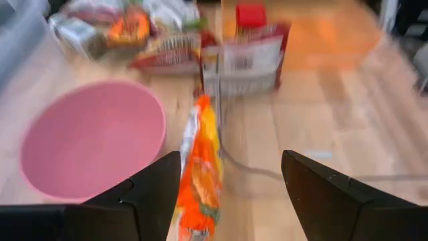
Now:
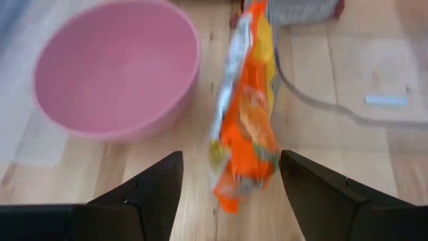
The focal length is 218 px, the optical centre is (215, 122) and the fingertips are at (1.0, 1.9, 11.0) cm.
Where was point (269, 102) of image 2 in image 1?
[216, 168]
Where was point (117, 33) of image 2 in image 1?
[98, 107]
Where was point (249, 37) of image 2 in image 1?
[197, 123]
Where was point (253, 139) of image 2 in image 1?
[202, 198]
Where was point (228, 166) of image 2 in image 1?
[181, 222]
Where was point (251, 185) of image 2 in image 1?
[201, 235]
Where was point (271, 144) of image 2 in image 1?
[214, 202]
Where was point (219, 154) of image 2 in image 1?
[176, 212]
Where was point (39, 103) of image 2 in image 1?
[22, 169]
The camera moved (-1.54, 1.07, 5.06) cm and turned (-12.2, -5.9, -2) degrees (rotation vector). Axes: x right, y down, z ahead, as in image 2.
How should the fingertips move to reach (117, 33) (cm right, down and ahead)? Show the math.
Same point in image 1: (98, 107)
Lens distortion: small
Corrected for the turn = (98, 107) rotated by (12.2, 5.9, 2) degrees = (123, 57)
Parallax in y = 57 - 33 = 24 px
Pixels from centre = 57 - 122 = -65 px
Depth = (focal length · move down - pixels from centre · move ahead) / parallax = (218 · 1.07 - (-65) · 5.06) / 24 = (233.26 - (-328.9)) / 24 = 562.16 / 24 = 23.4 cm
Right of the camera ≈ -10.6 cm
Down from the camera ≈ -9.7 cm
Offset = (right, down, depth) - fingertips = (-10.6, -9.7, 23.4) - (1.0, 1.9, 11.0) = (-11.6, -11.6, 12.4) cm
Would closing now pinch that exact spot? no
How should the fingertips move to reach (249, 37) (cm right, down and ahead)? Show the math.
Same point in image 1: (197, 123)
Lens distortion: small
Corrected for the turn = (197, 123) rotated by (12.2, 5.9, 2) degrees = (220, 76)
Parallax in y = 76 - 37 = 39 px
Pixels from centre = 76 - 122 = -46 px
Depth = (focal length · move down - pixels from centre · move ahead) / parallax = (218 · 1.07 - (-46) · 5.06) / 39 = (233.26 - (-232.76)) / 39 = 466.02 / 39 = 11.9 cm
Right of the camera = (x - centre x) · depth / focal length = (249 - 215) · 11.9 / 218 = 1.9 cm
Down from the camera = (y - centre y) · depth / focal length = (37 - 122) · 11.9 / 218 = -4.6 cm
Offset = (right, down, depth) - fingertips = (1.9, -4.6, 11.9) - (1.0, 1.9, 11.0) = (0.9, -6.5, 0.9) cm
Would closing now pinch that exact spot? no
